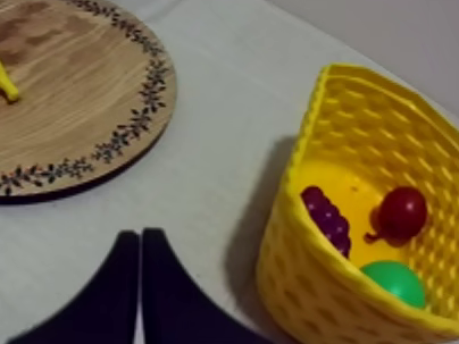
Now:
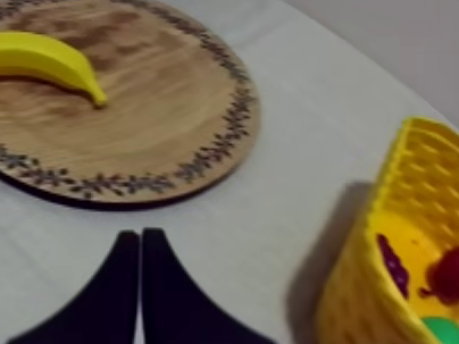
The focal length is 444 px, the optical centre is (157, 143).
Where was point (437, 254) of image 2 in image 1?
[380, 198]
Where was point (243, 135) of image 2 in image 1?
[160, 107]
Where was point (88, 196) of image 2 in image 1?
[8, 192]
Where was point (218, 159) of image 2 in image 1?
[136, 135]
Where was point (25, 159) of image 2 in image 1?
out of view
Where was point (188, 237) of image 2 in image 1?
[114, 217]
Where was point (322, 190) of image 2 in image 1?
[249, 150]
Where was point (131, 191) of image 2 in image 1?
[50, 180]
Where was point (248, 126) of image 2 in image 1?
[164, 97]
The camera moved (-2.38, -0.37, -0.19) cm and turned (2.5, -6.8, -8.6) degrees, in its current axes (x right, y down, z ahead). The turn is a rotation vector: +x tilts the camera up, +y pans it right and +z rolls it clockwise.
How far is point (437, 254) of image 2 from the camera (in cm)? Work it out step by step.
Same point in image 1: (380, 198)
Lens distortion: too large to triangulate
Depth: about 35.3 cm
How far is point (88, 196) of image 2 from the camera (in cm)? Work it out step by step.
Same point in image 1: (8, 192)
Lens distortion: too large to triangulate
Depth: about 30.0 cm
